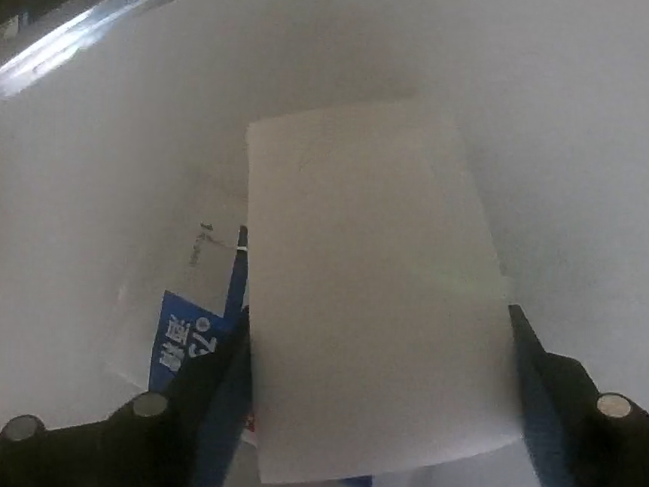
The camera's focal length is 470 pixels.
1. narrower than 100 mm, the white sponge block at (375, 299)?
Yes
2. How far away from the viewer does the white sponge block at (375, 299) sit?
I'd say 111 mm.
